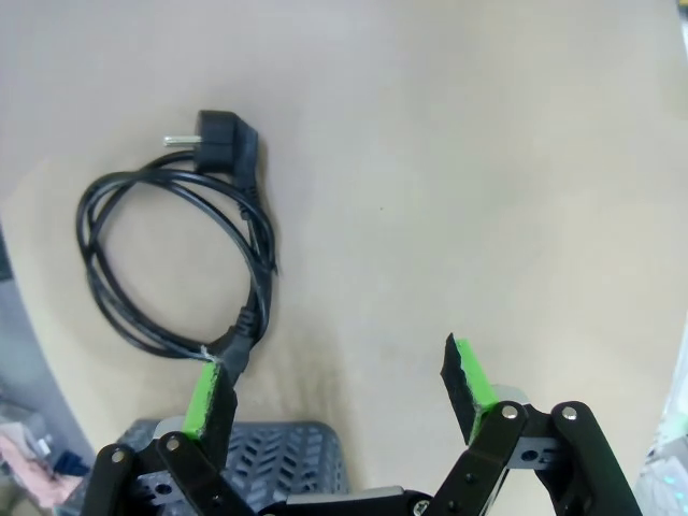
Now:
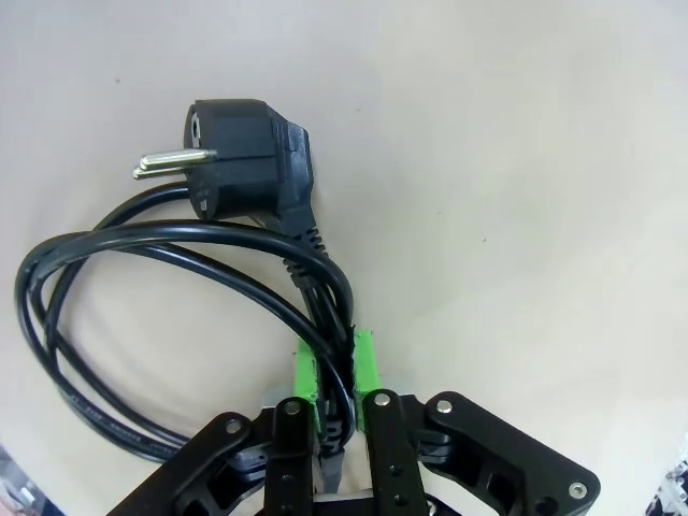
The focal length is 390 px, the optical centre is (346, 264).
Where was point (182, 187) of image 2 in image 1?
[185, 155]
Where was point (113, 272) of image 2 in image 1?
[139, 204]
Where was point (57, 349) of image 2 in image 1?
[94, 253]
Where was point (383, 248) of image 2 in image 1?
[302, 209]
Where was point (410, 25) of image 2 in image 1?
[330, 64]
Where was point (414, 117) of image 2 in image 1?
[327, 124]
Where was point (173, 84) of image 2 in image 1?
[189, 95]
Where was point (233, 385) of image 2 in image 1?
[200, 295]
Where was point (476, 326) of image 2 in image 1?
[373, 281]
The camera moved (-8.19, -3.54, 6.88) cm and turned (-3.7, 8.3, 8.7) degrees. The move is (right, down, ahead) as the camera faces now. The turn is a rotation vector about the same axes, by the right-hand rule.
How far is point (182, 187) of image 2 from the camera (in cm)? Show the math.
Same point in image 1: (185, 155)
Lens distortion: too large to triangulate
Depth by eye ~ 13.5 cm
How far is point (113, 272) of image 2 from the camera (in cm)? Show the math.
Same point in image 1: (139, 204)
Lens distortion: too large to triangulate
Depth by eye ~ 15.0 cm
